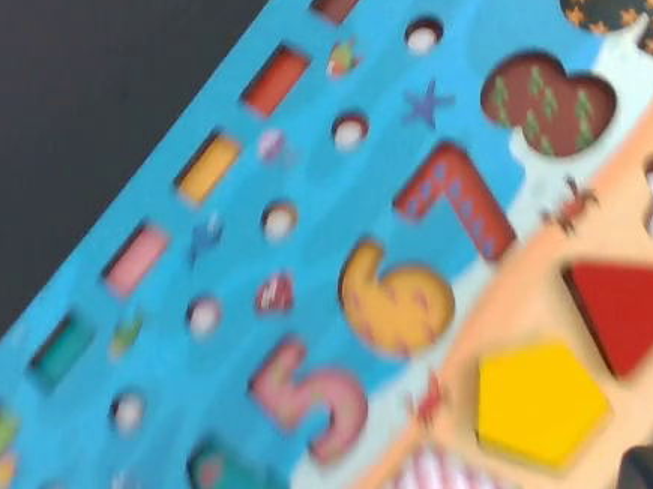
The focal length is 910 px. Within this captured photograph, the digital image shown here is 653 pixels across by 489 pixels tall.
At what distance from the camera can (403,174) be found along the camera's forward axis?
0.926 feet

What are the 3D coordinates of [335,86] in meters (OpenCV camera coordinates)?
(0.003, -0.052, 0.300)

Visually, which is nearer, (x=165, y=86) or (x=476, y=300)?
(x=476, y=300)

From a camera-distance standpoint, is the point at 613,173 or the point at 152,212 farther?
the point at 152,212

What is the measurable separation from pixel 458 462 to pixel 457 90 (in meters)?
0.11

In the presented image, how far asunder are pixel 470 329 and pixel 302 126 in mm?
88

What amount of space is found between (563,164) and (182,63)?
13.7 centimetres

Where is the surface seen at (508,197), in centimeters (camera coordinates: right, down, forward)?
(5.4, -1.4, 27.0)

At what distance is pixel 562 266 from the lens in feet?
0.85

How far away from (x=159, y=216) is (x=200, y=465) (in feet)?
0.28

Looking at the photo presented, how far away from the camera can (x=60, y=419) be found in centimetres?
29.2

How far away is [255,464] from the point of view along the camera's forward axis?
268 millimetres

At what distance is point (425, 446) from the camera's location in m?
0.26

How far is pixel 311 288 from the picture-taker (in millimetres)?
279

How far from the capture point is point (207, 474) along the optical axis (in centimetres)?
27.2

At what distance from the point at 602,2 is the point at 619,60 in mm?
21

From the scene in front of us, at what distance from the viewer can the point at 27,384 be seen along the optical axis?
0.30 meters

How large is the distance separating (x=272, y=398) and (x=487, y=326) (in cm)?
6.8

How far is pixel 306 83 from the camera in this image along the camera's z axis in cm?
30.4

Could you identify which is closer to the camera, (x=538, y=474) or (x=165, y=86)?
(x=538, y=474)

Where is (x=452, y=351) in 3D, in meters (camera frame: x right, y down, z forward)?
(0.036, 0.031, 0.261)
